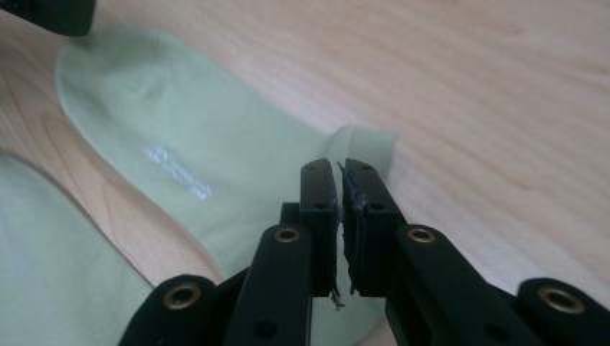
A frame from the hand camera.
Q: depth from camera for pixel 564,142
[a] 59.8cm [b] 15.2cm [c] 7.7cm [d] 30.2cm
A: b
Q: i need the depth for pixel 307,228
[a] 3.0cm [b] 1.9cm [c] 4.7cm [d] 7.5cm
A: d
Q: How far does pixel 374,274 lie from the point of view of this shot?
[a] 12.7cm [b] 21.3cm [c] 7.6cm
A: c
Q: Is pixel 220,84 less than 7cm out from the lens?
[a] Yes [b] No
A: b
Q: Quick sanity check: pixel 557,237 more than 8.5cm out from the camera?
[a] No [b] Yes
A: b
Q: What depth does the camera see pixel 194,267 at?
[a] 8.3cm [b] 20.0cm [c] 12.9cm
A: c
